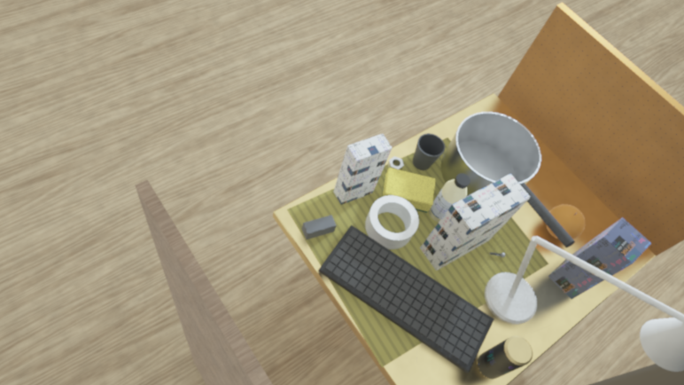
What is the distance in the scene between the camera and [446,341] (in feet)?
3.468

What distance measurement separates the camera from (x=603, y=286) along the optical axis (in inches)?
47.30

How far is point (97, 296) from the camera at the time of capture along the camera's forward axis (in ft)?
6.192

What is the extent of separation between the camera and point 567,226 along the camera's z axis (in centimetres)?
118.5

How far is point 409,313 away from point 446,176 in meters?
0.357

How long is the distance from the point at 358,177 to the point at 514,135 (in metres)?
0.433

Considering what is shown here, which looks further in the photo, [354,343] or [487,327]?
[354,343]

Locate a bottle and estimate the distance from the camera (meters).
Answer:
(449, 196), 1.120 meters

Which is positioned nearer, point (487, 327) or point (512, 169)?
point (487, 327)

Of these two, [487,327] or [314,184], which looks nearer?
[487,327]

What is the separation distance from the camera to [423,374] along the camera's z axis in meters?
1.032

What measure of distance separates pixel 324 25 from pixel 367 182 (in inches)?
73.26

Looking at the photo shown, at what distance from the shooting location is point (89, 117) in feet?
7.402

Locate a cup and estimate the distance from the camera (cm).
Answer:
(429,147), 127.0 cm

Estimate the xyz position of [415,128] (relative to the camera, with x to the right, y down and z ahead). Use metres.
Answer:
(0.353, -0.311, 2.536)

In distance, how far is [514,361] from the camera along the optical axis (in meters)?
0.939

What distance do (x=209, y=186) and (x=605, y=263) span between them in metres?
1.582

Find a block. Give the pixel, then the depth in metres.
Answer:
(318, 227), 1.115 metres

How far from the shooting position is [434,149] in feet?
4.140

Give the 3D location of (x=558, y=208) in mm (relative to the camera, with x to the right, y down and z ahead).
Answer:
(494, 37, 1208)

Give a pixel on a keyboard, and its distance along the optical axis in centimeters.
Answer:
(408, 297), 108.7 centimeters
